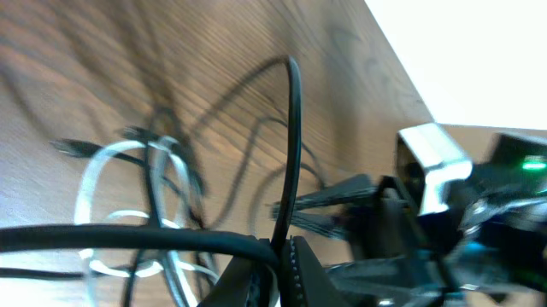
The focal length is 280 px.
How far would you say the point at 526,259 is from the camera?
0.628ft

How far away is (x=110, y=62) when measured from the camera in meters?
0.237

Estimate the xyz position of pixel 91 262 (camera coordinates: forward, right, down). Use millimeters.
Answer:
(252, -169, 100)

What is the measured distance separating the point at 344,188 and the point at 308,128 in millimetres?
243

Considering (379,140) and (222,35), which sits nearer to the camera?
(222,35)

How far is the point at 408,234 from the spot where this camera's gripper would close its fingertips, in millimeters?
122

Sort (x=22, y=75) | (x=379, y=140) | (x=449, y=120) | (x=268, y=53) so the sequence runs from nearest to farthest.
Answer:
1. (x=22, y=75)
2. (x=268, y=53)
3. (x=379, y=140)
4. (x=449, y=120)

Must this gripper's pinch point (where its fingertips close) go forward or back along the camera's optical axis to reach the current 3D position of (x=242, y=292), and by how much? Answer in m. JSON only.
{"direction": "back", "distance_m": 0.035}

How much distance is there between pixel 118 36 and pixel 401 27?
0.530 metres

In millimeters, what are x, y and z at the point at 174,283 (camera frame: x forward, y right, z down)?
(314, -115, 148)

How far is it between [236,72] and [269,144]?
0.364 feet

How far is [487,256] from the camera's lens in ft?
0.633

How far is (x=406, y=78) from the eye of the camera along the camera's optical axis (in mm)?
704

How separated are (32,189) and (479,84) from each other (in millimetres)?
852

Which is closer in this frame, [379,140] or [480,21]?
[480,21]

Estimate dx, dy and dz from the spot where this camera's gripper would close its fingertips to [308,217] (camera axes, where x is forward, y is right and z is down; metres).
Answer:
(0.129, 0.027, 0.017)

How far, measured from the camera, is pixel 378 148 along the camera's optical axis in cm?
65.1

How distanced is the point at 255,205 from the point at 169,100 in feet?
0.613

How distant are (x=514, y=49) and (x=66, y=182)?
748mm

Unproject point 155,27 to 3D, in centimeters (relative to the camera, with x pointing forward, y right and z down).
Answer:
(25.8, -11.2, -11.8)

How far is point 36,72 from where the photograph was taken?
0.204 m

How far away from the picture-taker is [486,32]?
1.696 ft

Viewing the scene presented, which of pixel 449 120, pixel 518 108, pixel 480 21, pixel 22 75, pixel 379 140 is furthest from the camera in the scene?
pixel 449 120

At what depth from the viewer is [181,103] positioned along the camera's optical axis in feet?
0.949

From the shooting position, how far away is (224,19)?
0.308m

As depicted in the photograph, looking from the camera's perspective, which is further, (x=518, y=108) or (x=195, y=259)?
(x=518, y=108)

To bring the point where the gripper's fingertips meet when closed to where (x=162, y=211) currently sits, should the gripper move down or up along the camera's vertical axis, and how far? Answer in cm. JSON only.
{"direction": "down", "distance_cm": 2.8}
